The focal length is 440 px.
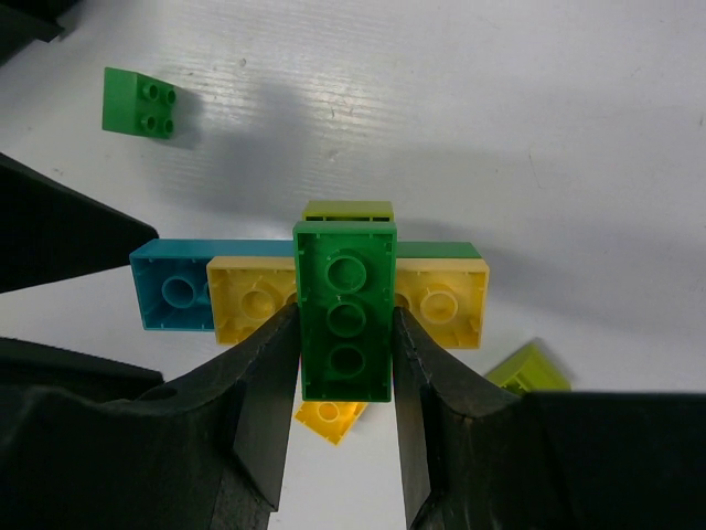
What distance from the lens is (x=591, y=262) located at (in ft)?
0.74

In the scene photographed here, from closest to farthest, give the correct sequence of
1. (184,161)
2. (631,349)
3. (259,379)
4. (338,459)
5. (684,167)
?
(259,379), (684,167), (631,349), (184,161), (338,459)

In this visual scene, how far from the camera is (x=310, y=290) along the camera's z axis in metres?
0.14

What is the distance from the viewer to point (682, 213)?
21.5cm

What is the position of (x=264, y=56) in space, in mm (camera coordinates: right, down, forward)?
(-53, -112, 235)

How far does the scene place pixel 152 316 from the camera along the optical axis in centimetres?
16.5

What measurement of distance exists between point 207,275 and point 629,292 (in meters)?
0.21

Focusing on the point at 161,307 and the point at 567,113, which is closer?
the point at 161,307

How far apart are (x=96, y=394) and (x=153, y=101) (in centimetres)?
18.2

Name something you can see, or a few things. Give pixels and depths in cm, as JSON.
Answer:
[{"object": "lime brick", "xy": [348, 208], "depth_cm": 15.6}, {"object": "yellow brick", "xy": [441, 298], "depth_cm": 15.7}, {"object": "dark green lego", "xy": [345, 309], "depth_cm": 14.3}, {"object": "small green brick", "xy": [138, 102], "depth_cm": 22.2}, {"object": "cyan brick", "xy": [171, 287], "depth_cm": 16.3}]

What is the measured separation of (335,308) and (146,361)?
204mm

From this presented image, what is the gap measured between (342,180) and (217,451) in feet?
0.63

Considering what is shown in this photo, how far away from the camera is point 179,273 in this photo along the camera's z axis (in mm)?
161

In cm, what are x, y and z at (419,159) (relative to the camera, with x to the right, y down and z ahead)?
(3.1, -5.5, 23.1)

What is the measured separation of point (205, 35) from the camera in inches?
9.36

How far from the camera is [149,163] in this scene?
0.847ft

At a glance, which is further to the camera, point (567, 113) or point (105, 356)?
point (105, 356)

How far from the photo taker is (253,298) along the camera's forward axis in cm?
15.9
